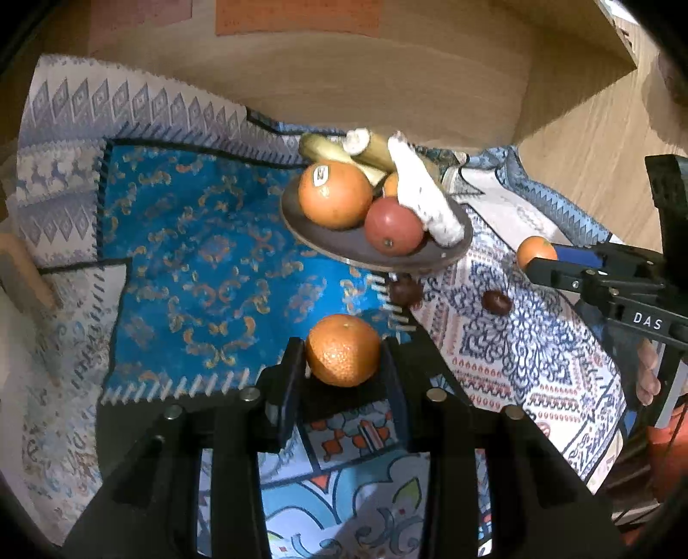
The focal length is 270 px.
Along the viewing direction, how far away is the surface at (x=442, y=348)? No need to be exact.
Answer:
17 cm
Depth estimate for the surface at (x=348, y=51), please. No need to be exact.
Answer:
24 cm
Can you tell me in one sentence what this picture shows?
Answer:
Black gripper jaws are around an orange fruit above a table with a patchwork-patterned cloth, with a plate of fruit behind and another black gripper at the right.
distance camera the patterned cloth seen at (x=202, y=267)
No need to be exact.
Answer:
19 cm
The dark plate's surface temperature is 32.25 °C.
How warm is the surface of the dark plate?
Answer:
The dark plate's surface is at 32.25 °C.
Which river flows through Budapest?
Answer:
The Danube flows through Budapest.
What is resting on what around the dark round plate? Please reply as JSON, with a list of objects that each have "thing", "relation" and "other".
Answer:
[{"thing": "round reddish fruit", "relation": "on", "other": "dark plate"}, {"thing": "white irregular object", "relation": "next to", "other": "round reddish fruit"}, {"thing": "dark plate", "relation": "on", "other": "patterned cloth"}]
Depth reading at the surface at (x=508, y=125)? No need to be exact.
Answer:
37 cm
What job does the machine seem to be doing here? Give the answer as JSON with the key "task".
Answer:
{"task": "picking up or moving round orange fruit near a plate"}
